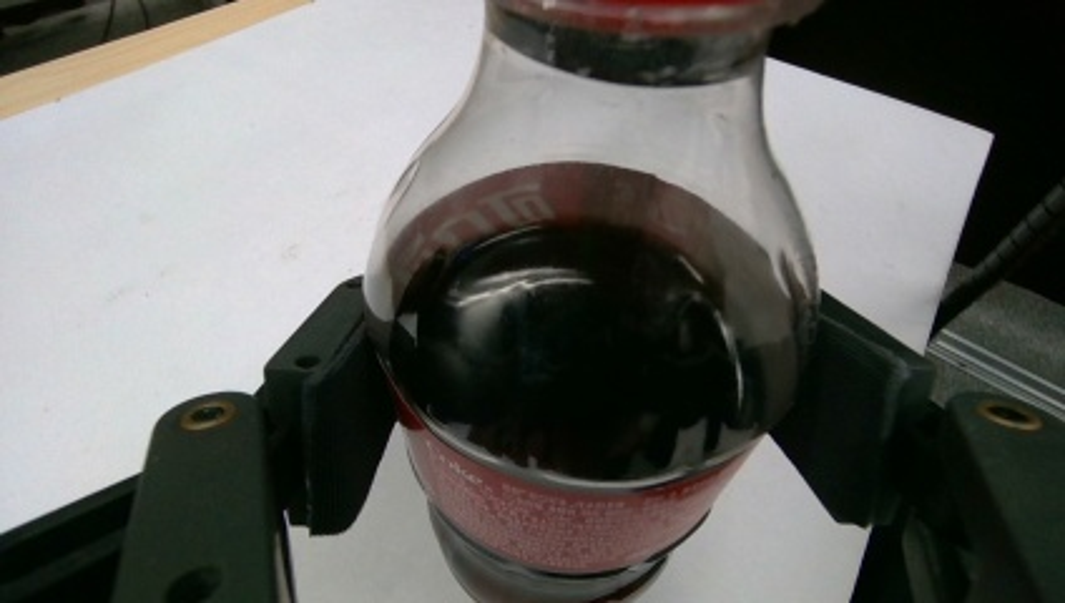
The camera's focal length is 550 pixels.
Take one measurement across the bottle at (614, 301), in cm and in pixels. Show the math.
True size ~ 6.5 cm
Edges: (367, 301), (815, 301)
Size in pixels = 815 - 367 = 448 px
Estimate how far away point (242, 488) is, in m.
0.059
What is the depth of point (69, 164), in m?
0.303
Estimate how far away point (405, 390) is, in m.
0.078
